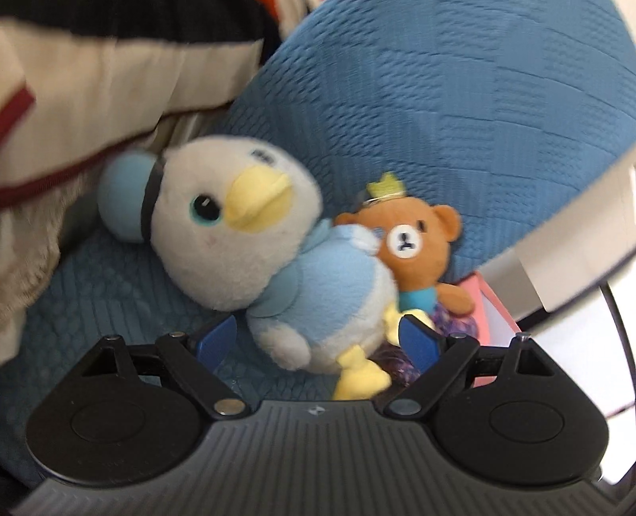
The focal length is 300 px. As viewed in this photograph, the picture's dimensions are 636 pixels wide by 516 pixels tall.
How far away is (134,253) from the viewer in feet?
0.68

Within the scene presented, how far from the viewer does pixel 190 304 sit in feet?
0.74

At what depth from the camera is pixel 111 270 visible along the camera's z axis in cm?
18.9

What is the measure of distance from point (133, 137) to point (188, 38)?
0.291 ft

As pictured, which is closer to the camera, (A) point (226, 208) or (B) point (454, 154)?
(A) point (226, 208)

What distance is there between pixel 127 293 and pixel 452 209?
34.9cm

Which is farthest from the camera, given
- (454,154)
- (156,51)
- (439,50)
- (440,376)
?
(454,154)

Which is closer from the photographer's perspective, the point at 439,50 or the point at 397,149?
the point at 439,50

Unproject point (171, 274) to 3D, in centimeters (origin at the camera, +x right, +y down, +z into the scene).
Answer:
(-10.6, 1.2, 19.7)

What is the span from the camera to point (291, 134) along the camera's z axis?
1.018 feet

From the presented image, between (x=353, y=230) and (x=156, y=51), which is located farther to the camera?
(x=353, y=230)

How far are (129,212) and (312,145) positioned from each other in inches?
8.33

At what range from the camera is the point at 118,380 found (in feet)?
0.20

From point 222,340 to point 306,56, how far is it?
265 mm

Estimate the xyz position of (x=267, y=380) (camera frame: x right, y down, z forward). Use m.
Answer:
(-0.044, 0.109, 0.246)

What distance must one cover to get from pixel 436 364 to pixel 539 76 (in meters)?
0.34

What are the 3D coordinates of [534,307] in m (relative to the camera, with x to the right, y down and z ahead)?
(0.537, 0.126, 0.590)

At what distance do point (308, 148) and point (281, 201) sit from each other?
0.540 feet

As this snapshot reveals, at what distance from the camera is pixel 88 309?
0.17 metres

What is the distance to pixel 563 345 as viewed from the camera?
491 mm

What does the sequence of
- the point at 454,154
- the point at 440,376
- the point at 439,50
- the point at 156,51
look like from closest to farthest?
1. the point at 440,376
2. the point at 156,51
3. the point at 439,50
4. the point at 454,154

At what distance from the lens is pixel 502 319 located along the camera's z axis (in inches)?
17.90

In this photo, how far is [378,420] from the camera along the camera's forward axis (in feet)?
0.19
